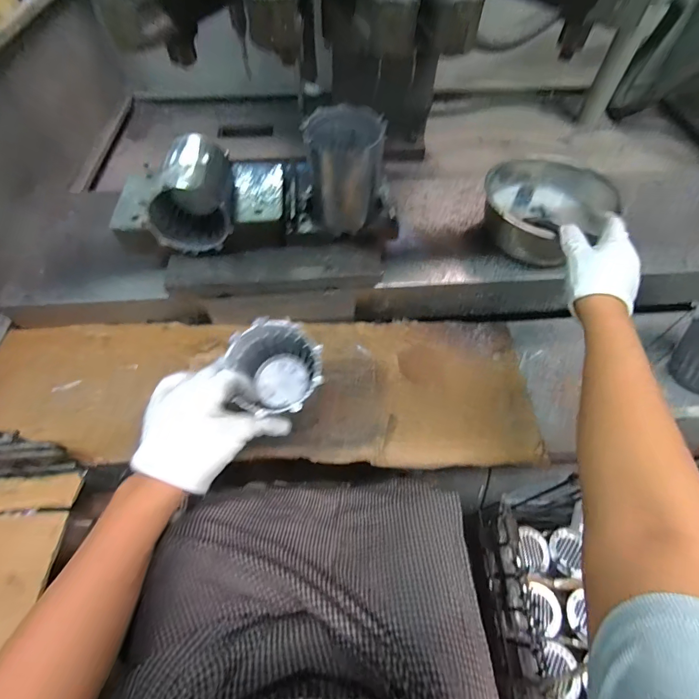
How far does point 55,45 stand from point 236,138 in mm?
386

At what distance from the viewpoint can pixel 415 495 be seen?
0.659m

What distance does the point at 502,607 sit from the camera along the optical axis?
2.374ft

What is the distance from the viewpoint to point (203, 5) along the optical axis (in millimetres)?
247

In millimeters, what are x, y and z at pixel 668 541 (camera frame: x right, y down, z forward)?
(217, 130, 257)

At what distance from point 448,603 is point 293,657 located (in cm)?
20.7

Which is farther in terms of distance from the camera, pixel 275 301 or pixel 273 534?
pixel 273 534

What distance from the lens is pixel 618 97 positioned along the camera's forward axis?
42.06 inches

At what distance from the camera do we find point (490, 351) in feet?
1.772

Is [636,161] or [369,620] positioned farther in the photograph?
[636,161]

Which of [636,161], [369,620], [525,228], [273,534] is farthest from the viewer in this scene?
[636,161]

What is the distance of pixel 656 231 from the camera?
618 millimetres

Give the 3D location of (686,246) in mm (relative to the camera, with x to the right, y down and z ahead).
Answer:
(533, -162, 596)

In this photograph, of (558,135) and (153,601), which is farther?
(558,135)

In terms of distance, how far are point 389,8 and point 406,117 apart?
780 mm

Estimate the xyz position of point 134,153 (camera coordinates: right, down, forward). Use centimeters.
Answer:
(-54.7, -49.8, 96.0)

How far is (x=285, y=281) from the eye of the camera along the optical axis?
1.654ft

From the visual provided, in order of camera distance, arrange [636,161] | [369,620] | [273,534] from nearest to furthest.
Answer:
1. [369,620]
2. [273,534]
3. [636,161]

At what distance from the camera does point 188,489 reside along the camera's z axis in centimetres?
32.3

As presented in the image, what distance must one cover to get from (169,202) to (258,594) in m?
0.540

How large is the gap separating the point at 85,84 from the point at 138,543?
98.3cm

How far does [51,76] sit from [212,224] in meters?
0.586

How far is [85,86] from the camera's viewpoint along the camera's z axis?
2.693 feet
